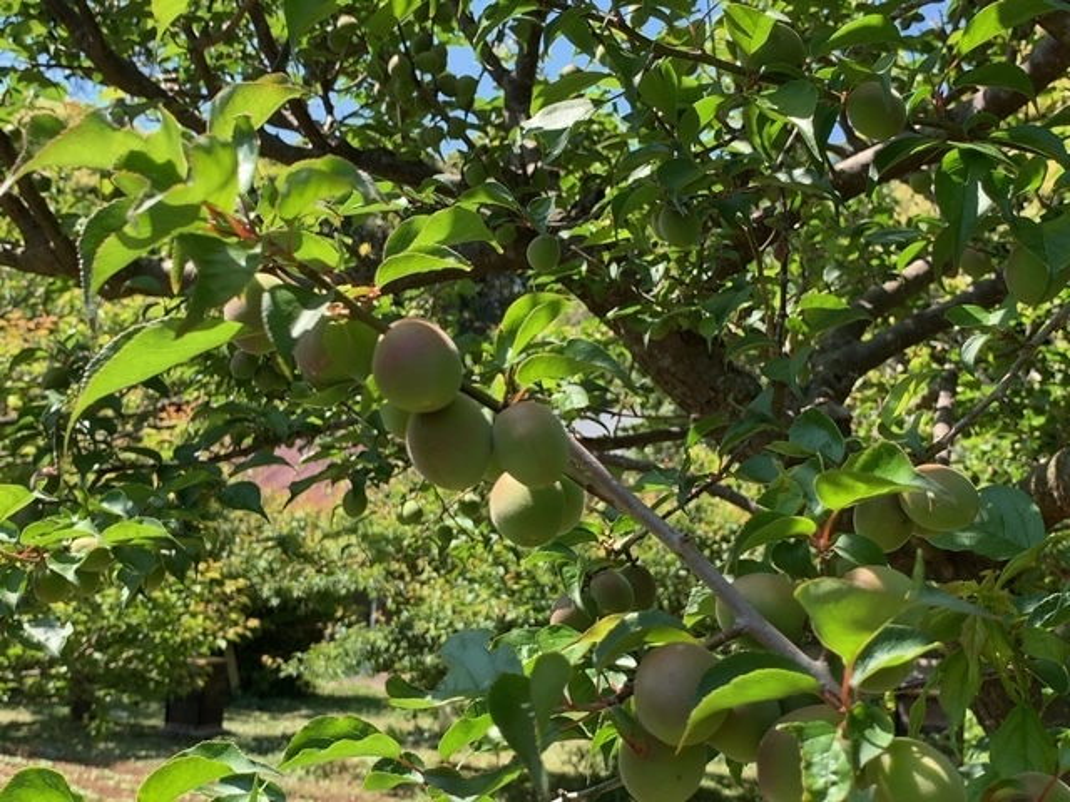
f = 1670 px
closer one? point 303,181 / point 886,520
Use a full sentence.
Out of point 303,181 and point 886,520, closest to the camera is point 303,181.
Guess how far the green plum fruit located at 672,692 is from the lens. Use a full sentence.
The green plum fruit located at 672,692 sits 0.60 m from the camera.
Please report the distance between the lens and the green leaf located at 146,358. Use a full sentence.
The estimated depth of the green leaf located at 146,358 from the camera is 0.57 m.
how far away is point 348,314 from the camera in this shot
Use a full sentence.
The distance from the camera to point 348,314 comes out to 0.63 m.
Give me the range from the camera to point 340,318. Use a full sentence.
The camera sees point 340,318 at a depth of 0.63 m.
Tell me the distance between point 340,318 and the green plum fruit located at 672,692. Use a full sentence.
A string stretched from point 340,318 to the green plum fruit located at 672,692 would measure 0.18 m.
